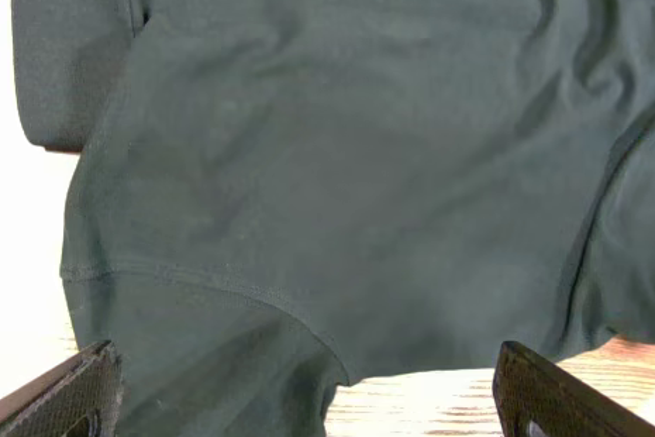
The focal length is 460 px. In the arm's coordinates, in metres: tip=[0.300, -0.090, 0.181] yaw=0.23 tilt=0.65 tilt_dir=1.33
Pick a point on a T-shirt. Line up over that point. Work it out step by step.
T-shirt: pixel (393, 178)
Where the gripper would land: (206, 291)
Offset right in the picture ≈ 0.128 m
Offset up in the picture ≈ 0.077 m
Picture right, in the arm's axes = (cos(yaw), sin(yaw)) = (cos(0.23), sin(0.23)) = (0.974, 0.228)
Picture up, in the arm's axes = (-sin(yaw), cos(yaw)) = (-0.228, 0.974)
Move = offset right × picture right + offset up × picture up = 0.128 × (0.974, 0.228) + 0.077 × (-0.228, 0.974) = (0.107, 0.104) m
Goal = tip + move = (0.300, -0.090) + (0.107, 0.104) = (0.407, 0.014) m
Length of the move = √(0.107² + 0.104²) = 0.149 m
Already lined up (within 0.02 m)? 0.149 ≥ 0.02, so no
